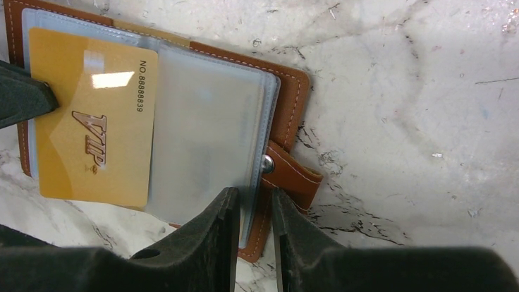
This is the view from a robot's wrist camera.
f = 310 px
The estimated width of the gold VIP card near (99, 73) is five centimetres.
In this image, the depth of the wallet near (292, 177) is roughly fourteen centimetres.
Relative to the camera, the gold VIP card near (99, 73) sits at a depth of fourteen centimetres.
